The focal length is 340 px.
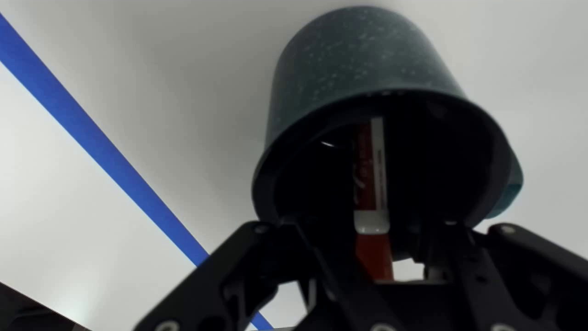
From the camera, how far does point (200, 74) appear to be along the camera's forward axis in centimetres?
19.8

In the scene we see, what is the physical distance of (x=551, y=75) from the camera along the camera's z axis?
0.195 meters

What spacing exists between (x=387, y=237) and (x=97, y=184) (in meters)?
0.229

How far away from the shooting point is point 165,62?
193 mm

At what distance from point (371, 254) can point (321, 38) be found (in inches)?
3.94

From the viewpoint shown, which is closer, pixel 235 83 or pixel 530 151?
pixel 235 83

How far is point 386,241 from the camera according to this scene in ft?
0.507

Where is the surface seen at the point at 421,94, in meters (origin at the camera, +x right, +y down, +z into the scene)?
(0.039, -0.023, 0.104)

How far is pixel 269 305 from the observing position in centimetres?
41.4

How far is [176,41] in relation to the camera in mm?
184

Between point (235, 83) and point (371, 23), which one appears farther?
point (235, 83)

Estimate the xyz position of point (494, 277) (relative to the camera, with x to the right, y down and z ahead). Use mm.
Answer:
(52, 29, 89)

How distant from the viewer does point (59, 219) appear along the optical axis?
29.9 centimetres

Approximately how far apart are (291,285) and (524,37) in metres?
0.311

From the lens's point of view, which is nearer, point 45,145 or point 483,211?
point 483,211

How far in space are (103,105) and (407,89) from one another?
7.62 inches

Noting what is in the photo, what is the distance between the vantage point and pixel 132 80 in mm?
201
